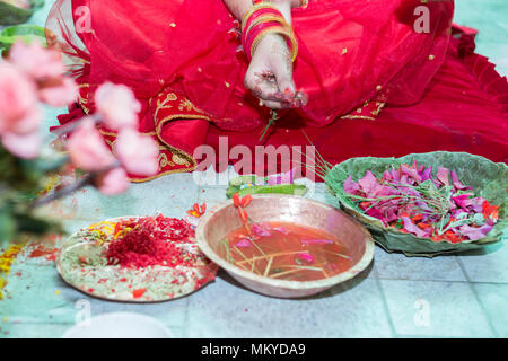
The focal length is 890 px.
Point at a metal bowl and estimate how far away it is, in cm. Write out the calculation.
Pixel: (286, 214)
Edge pixels: (195, 232), (371, 246)
Apparent span = sqrt((371 - 195)^2 + (246 - 232)^2) = 177 px
Real span ≈ 25.8 cm
Depth = focal length * real span / apparent span = 890 * 25.8 / 177 = 129.7 cm
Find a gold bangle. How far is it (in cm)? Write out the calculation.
Pixel: (277, 32)
Edge pixels: (255, 37), (296, 41)
Apparent span = sqrt((296 - 255)^2 + (41 - 37)^2) = 41 px
Real span ≈ 6.6 cm
Depth = focal length * real span / apparent span = 890 * 6.6 / 41 = 143.3 cm
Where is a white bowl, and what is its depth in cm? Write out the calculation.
Pixel: (119, 327)
Edge pixels: (63, 334), (166, 327)
Apparent span = sqrt((166 - 63)^2 + (334 - 327)^2) = 103 px
Real span ≈ 13.0 cm
Depth = focal length * real span / apparent span = 890 * 13.0 / 103 = 112.3 cm
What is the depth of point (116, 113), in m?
0.911
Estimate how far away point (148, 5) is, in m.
1.606
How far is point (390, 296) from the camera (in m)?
1.281
